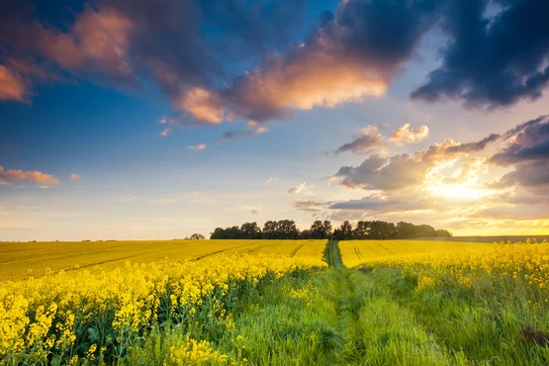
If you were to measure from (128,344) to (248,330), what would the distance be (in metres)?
2.10

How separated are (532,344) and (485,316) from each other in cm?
162

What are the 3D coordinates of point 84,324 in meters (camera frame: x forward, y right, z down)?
(6.16, -3.79, 2.85)

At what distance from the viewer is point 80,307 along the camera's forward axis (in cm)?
636

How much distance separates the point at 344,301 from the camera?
11.2 metres

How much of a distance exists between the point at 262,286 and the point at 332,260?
1287 inches

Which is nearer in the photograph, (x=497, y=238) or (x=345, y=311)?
(x=345, y=311)

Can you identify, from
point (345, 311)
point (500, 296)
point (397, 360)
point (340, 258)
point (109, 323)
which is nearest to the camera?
point (397, 360)

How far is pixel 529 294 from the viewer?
7.50 meters

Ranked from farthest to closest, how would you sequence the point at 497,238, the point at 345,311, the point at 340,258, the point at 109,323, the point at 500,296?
the point at 497,238 → the point at 340,258 → the point at 345,311 → the point at 500,296 → the point at 109,323

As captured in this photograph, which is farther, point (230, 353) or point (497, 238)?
point (497, 238)

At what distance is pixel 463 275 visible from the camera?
10860 mm

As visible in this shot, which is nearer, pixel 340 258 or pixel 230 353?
pixel 230 353

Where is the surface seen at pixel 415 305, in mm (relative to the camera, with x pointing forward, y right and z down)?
(9507, 4424, 3848)

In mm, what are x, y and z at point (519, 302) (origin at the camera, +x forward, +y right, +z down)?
(6931, 5619, 2751)

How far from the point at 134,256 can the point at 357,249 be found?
117 feet

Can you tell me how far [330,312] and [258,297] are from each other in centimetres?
257

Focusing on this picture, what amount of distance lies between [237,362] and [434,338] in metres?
3.88

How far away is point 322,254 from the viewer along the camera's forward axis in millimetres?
46534

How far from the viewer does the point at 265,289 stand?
11466 mm

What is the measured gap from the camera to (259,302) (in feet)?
31.4

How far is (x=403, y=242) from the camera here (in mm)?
65136

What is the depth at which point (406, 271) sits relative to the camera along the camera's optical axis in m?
16.0
